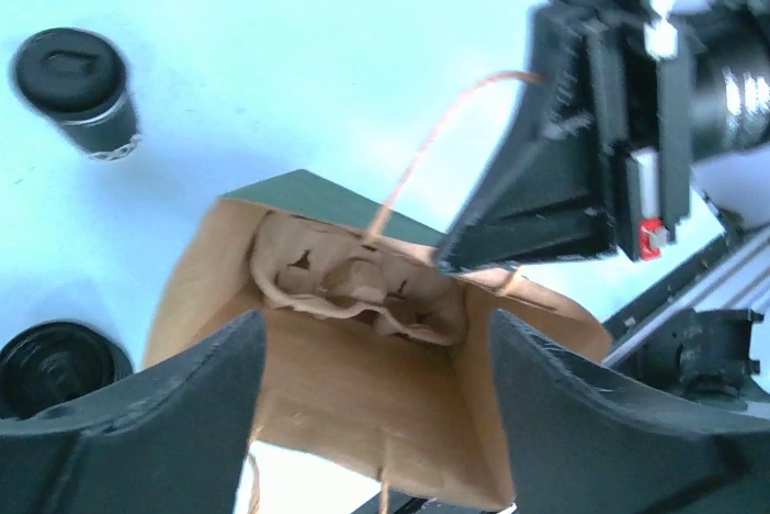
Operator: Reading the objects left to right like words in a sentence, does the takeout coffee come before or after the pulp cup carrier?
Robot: before
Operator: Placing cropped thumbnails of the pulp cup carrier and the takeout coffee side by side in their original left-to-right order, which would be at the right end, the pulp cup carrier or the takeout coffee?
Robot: the pulp cup carrier
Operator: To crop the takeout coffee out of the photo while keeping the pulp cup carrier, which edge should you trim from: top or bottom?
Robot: top
